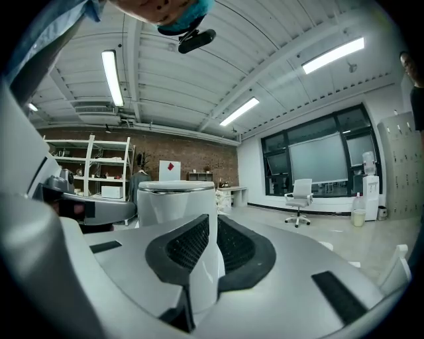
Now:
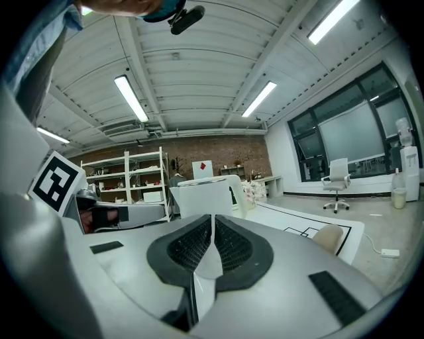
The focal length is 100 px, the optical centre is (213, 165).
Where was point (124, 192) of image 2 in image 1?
[82, 181]
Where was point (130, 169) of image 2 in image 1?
[92, 156]
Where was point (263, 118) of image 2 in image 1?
[239, 131]
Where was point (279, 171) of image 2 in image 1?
[245, 182]
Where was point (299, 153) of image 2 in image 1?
[267, 169]
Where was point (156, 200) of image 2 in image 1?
[114, 196]
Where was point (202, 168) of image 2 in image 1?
[169, 169]
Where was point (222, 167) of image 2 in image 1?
[191, 171]
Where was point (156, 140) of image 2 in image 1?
[126, 129]
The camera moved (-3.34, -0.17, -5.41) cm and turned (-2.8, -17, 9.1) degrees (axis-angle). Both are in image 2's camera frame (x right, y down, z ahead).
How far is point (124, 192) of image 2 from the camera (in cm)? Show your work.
In image 1: (82, 181)
Lens distortion: too large to triangulate
Depth by eye ~ 245.9 cm
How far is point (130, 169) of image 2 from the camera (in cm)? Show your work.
In image 1: (92, 156)
Lens distortion: too large to triangulate
Depth by eye ~ 265.6 cm
